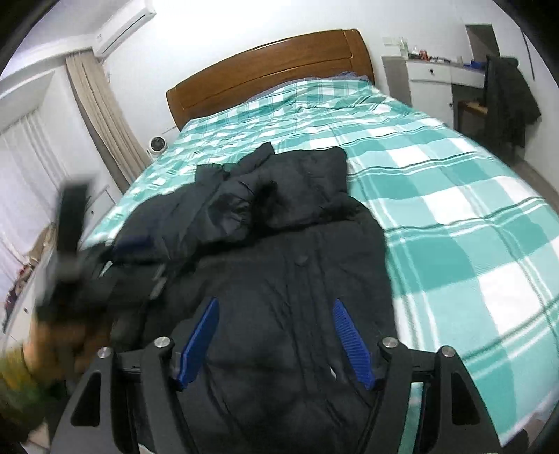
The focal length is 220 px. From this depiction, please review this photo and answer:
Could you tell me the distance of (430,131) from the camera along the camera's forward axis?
15.73 inches

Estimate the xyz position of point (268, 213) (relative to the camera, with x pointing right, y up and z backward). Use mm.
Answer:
(-9, 34, -272)

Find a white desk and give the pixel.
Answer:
(433,77)

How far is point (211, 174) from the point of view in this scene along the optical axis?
1.579 ft

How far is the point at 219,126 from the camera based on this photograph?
1325 millimetres

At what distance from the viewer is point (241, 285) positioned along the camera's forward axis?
0.205 meters

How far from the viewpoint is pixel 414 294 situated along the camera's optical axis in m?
0.168

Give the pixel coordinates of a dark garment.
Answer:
(507, 101)

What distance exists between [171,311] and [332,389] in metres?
0.180

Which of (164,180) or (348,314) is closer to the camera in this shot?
(348,314)

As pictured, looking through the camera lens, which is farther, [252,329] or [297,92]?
[297,92]

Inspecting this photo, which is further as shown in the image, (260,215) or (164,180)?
(164,180)

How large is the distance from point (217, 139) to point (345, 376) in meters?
1.218

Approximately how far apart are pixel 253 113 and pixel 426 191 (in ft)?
4.354

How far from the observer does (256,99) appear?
1.321 metres

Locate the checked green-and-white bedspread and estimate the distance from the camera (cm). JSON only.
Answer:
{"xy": [454, 217], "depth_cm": 21.1}

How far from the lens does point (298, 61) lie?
4.128ft

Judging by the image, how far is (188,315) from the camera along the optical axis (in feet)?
0.654

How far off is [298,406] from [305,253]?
0.149 m

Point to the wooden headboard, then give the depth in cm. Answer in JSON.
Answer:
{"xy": [269, 73], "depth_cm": 134.4}

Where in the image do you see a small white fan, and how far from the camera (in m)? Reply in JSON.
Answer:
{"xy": [157, 145], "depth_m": 1.798}

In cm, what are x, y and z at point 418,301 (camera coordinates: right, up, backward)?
(13.2, -5.7, -16.2)

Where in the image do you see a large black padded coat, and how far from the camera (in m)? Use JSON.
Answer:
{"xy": [280, 265], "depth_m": 0.215}
